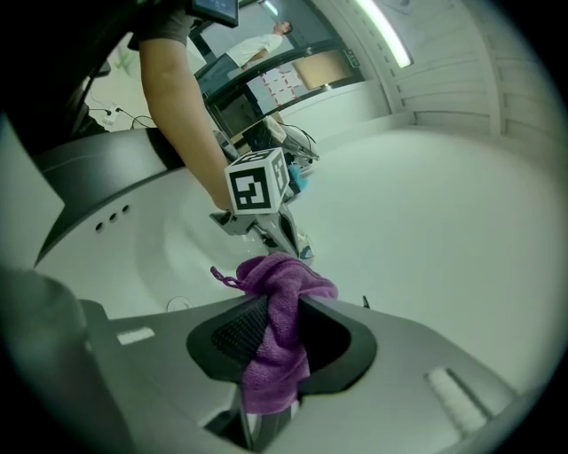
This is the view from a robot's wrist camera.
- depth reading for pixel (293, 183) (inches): 34.9
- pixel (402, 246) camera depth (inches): 11.8
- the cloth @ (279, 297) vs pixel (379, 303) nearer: cloth @ (279, 297)
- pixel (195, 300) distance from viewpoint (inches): 9.7
